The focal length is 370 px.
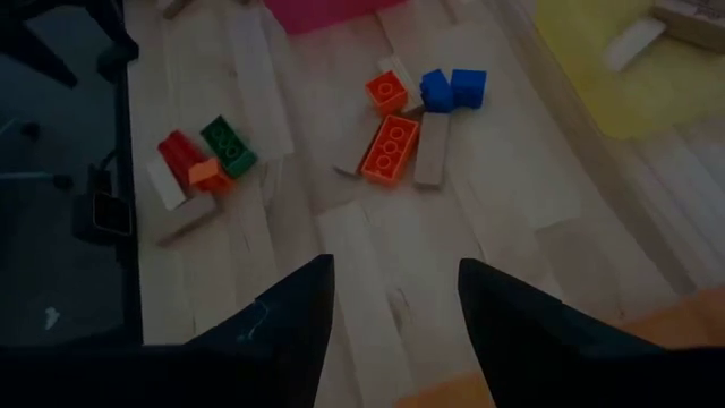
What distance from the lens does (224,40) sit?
47.2cm

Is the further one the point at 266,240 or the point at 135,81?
the point at 135,81

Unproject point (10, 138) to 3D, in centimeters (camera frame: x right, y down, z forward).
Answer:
(-164.4, -30.9, 168.5)

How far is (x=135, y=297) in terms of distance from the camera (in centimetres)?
37.1

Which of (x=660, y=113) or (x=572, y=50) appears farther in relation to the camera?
(x=572, y=50)

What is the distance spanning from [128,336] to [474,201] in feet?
1.18

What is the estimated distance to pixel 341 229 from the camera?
353 mm

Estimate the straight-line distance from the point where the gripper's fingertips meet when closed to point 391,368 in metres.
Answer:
0.23

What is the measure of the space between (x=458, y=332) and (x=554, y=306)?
0.25 metres

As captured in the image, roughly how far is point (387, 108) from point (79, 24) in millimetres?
523

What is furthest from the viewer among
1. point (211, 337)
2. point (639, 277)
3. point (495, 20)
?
point (495, 20)

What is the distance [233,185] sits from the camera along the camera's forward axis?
1.290 ft

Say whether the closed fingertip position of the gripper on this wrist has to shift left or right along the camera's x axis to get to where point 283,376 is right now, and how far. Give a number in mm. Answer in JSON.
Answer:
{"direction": "left", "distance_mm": 24}

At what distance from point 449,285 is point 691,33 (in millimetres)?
323

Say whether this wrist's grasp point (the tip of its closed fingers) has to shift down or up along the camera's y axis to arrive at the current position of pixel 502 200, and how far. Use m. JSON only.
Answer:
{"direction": "up", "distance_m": 0.024}

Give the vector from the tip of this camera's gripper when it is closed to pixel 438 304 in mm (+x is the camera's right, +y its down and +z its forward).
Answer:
(52, 66, 204)

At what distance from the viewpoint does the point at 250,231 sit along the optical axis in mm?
370

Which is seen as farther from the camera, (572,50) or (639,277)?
(572,50)

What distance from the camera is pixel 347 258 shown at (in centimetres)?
34.2

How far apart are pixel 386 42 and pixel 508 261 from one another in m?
0.28

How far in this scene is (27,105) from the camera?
1743 mm

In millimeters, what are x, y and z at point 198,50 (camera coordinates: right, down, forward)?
(-218, -202, 475)

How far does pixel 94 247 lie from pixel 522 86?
1.605 feet

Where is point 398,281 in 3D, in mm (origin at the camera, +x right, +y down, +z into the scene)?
(29, 67, 326)

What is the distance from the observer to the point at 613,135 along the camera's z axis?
332mm

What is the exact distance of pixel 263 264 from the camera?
1.168 ft

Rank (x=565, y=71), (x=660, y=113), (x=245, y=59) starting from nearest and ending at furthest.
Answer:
(x=660, y=113)
(x=565, y=71)
(x=245, y=59)
